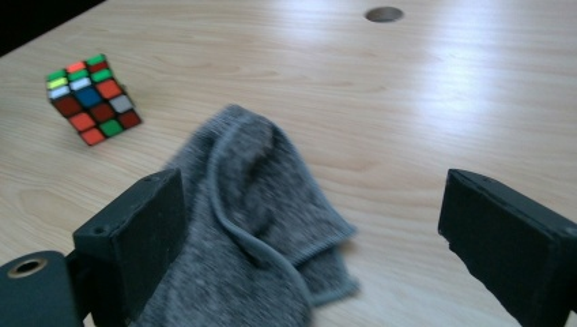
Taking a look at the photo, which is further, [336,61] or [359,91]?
[336,61]

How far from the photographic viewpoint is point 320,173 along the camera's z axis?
23.0 centimetres

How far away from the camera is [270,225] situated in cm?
19.6

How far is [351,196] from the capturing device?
0.213m

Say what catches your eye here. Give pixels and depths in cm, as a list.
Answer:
- stitched hem (320,248): 18.3 cm
- cube (90,97): 26.4 cm

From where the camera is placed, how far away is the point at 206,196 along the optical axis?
0.671 ft

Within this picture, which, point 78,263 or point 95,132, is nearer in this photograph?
point 78,263

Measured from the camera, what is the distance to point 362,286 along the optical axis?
172 mm

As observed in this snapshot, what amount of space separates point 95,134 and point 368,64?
287 millimetres

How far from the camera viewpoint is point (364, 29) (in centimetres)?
37.1

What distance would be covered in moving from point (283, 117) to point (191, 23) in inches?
11.37

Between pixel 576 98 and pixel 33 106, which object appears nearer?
pixel 576 98

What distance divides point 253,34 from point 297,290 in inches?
13.62

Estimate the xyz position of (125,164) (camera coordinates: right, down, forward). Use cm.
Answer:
(-14.8, 0.1, 26.9)

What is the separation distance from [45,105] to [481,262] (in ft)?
1.496

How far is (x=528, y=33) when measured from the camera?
0.316m

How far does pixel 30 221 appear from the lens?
23.9cm

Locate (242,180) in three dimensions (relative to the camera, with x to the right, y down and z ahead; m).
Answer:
(-0.031, 0.012, 0.202)
